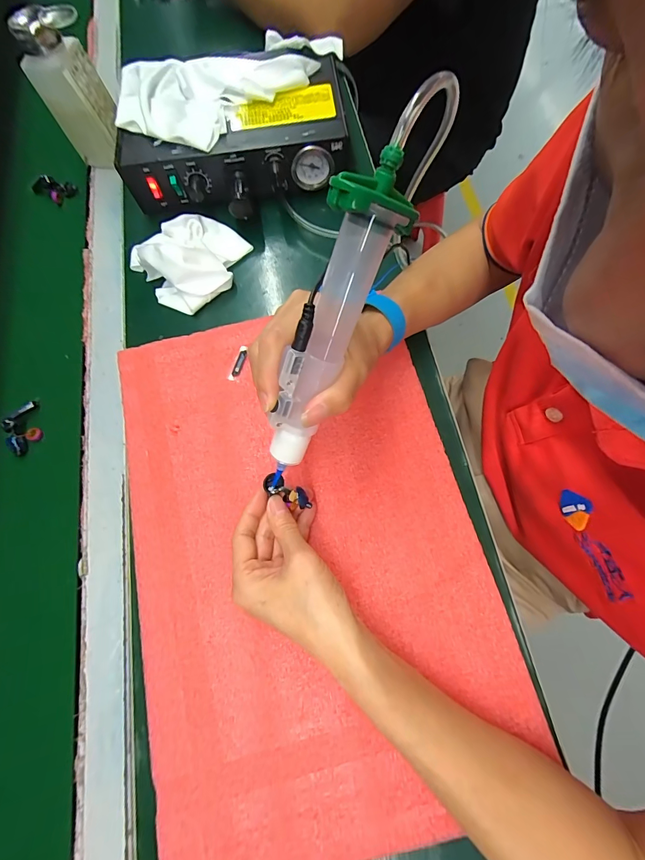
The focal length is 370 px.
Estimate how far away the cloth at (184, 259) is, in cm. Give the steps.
Edges: (159, 303), (240, 235)
Real span ≈ 10.9 cm
Span in pixels = √((240 − 159)² + (303 − 235)²) = 106 px
Depth = focal length × real span ÷ span in pixels = 370 × 10.9 ÷ 106 = 38.0 cm
